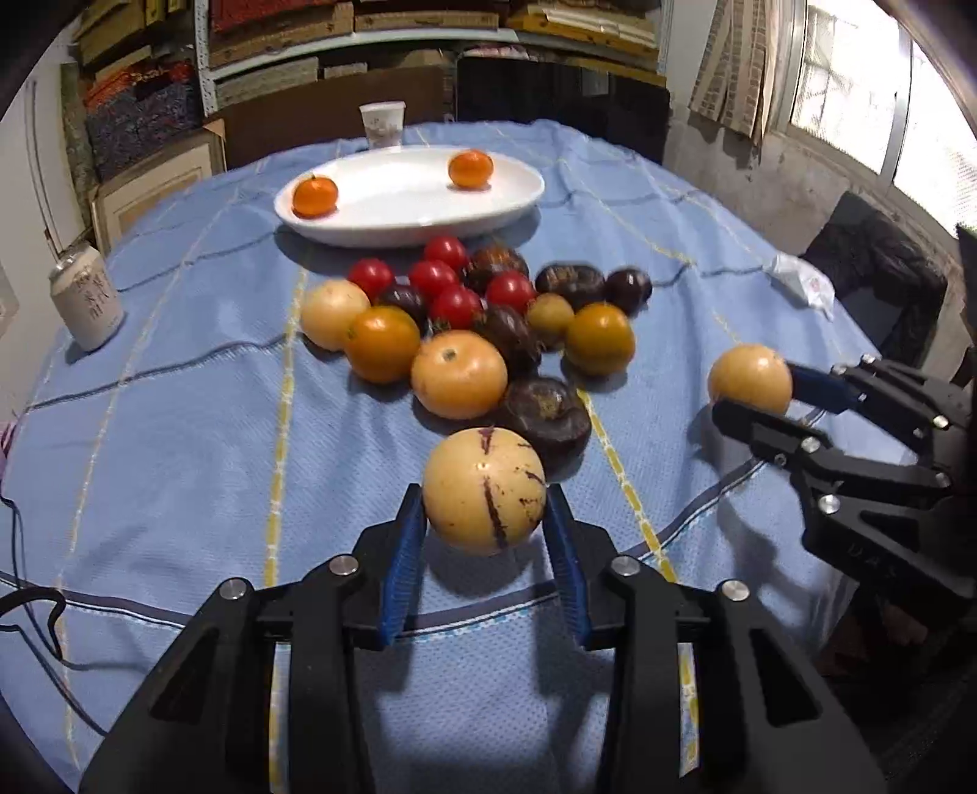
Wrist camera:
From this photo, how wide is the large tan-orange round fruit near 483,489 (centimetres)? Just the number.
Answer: 3.6
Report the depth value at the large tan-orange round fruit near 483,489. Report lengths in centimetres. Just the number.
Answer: 10.2
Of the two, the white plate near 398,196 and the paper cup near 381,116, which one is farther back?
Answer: paper cup
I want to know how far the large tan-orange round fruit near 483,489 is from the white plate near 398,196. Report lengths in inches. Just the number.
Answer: 13.6
